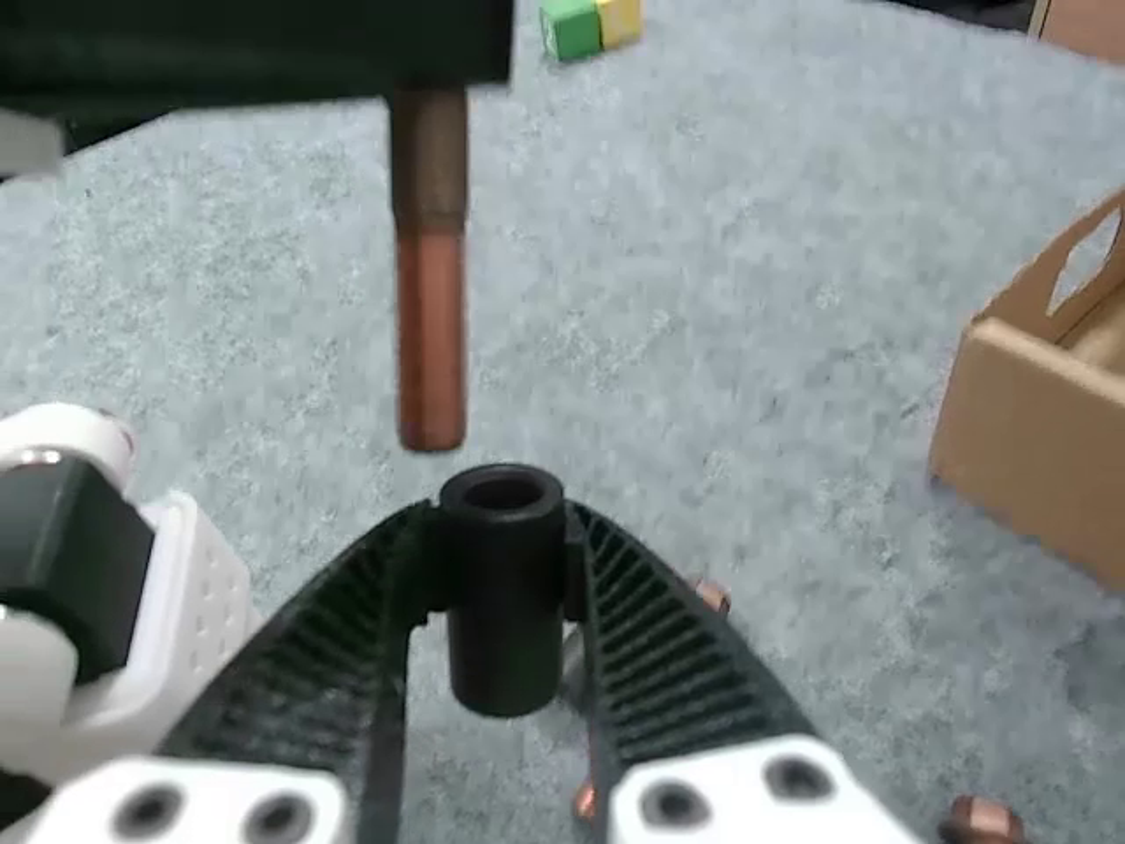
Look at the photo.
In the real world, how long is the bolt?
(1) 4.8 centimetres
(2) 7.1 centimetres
1
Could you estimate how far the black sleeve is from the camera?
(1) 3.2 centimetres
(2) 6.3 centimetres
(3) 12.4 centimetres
3
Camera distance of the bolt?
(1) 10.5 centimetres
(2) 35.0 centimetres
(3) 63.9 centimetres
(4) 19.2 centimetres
1
